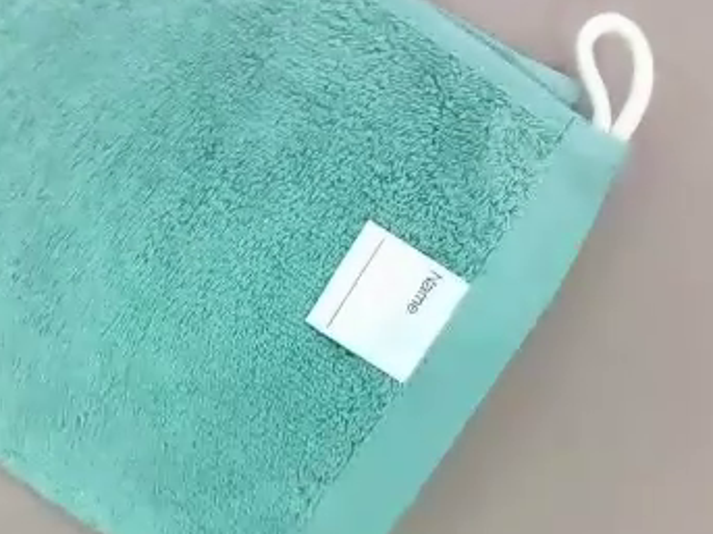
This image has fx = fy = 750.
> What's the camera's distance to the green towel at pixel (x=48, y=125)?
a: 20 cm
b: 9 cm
a: 20 cm
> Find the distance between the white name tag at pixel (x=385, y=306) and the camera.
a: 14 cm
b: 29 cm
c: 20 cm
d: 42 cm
c: 20 cm
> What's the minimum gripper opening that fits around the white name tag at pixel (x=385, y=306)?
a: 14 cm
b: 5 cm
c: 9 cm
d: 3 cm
d: 3 cm
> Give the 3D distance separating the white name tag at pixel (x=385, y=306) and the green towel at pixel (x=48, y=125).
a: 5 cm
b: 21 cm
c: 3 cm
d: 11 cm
d: 11 cm
